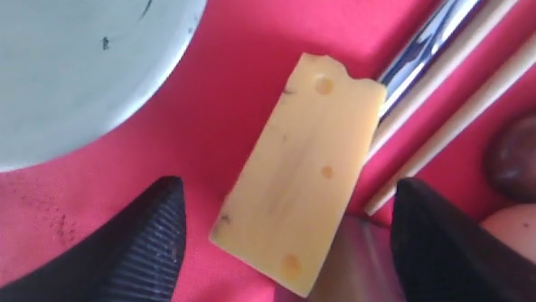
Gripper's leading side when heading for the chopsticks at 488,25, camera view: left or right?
Right
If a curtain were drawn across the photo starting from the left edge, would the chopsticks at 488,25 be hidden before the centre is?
No
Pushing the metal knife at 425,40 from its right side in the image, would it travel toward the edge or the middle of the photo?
The middle
